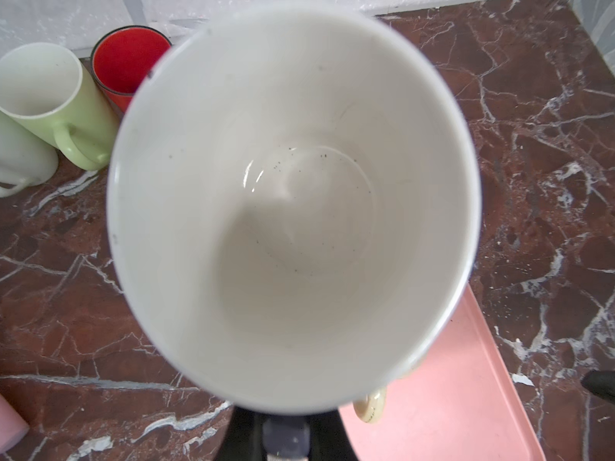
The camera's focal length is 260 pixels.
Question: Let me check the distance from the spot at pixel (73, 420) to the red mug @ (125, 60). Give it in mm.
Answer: My estimate is 379 millimetres.

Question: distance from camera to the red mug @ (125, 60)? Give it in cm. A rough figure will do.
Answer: I'd estimate 30 centimetres.

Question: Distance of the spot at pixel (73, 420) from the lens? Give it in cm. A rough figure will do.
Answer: The camera is 26 centimetres from the spot at pixel (73, 420).

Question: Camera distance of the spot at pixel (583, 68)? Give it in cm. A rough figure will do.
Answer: Roughly 48 centimetres from the viewpoint.

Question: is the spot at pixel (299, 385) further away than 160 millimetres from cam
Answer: Nope

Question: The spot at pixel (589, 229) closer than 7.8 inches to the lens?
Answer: Nope

